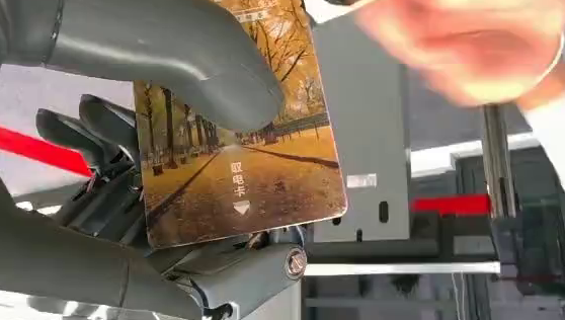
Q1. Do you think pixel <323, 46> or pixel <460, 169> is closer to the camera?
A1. Going with pixel <323, 46>.

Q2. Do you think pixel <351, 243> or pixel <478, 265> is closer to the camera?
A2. Going with pixel <478, 265>.

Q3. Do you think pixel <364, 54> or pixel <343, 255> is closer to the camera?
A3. Going with pixel <343, 255>.

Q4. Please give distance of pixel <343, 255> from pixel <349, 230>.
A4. They're about 6.2 centimetres apart.

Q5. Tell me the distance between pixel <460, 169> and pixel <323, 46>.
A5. Estimated: 250.8 centimetres.

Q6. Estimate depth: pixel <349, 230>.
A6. 92.8 centimetres from the camera.

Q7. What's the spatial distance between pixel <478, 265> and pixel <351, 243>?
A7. Roughly 23.9 centimetres.

